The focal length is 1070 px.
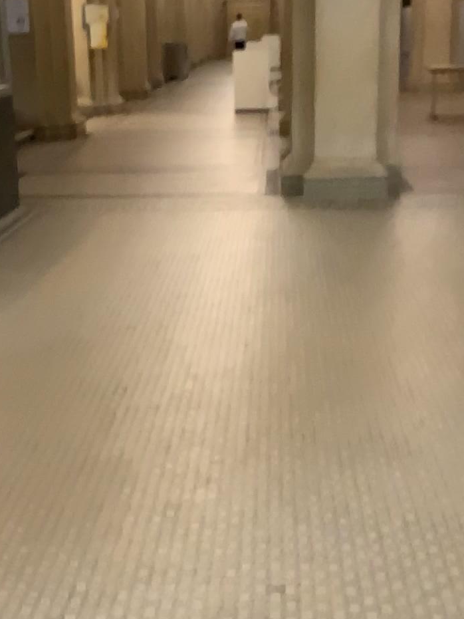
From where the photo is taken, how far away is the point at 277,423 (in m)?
3.90

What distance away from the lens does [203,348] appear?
15.6 feet

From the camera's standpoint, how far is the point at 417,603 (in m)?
2.71

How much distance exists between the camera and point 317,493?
3336mm

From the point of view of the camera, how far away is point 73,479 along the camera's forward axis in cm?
345

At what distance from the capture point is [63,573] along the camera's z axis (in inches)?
112

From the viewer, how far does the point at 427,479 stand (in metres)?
3.44
